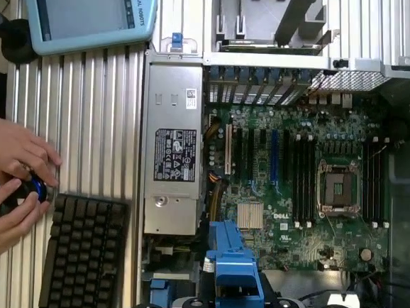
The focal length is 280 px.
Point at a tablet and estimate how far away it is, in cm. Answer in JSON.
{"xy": [91, 21], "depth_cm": 48.4}
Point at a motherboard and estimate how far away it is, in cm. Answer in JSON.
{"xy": [304, 184], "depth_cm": 48.8}
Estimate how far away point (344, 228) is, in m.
0.487
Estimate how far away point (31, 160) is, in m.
0.459
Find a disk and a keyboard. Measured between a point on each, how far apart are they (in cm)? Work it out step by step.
Disk: at (233, 280), depth: about 10.8 cm
Keyboard: at (77, 270), depth: about 46.5 cm
Difference across the image: about 26.2 cm
Depth difference = 46.5 - 10.8 = 35.7 cm
Straight-line distance = sqrt(difference across the image^2 + depth difference^2) = sqrt(26.2^2 + 35.7^2) = 44.3 cm
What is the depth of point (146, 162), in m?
0.339
